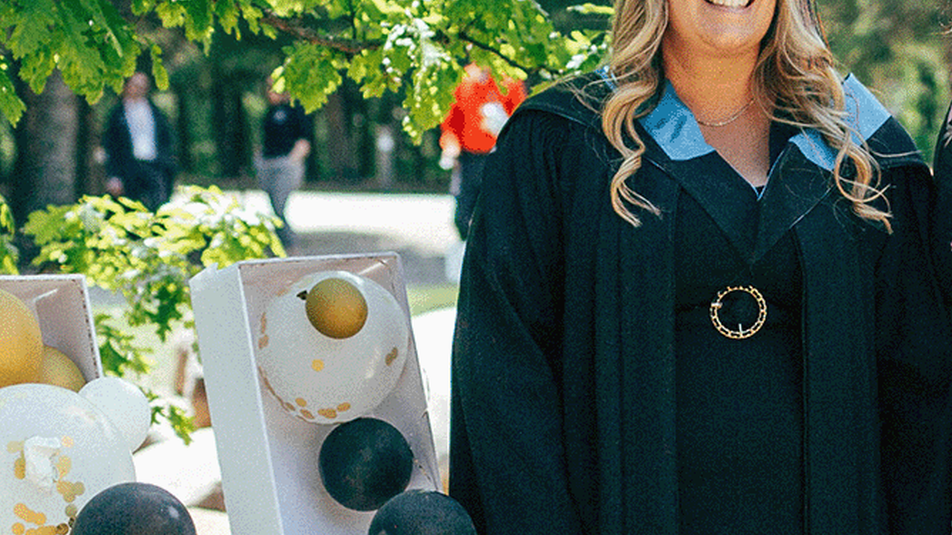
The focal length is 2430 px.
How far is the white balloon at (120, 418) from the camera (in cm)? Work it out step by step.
Edge pixels: (90, 380), (146, 442)
Physical span ≈ 12.0 cm
Apparent span = √((146 - 90)² + (442 - 380)²) = 84 px
Depth = focal length × physical span / apparent span = 2430 × 12.0 / 84 = 347.1 cm
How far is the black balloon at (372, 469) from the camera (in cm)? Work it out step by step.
Edge pixels: (318, 463), (414, 463)
Physical span ≈ 14.8 cm
Apparent span = 414 - 318 = 96 px
Depth = focal length × physical span / apparent span = 2430 × 14.8 / 96 = 374.6 cm
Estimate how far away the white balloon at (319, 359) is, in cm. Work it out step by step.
Edge pixels: (257, 345), (411, 345)
Physical span ≈ 23.6 cm
Apparent span = 411 - 257 = 154 px
Depth = focal length × physical span / apparent span = 2430 × 23.6 / 154 = 372.4 cm
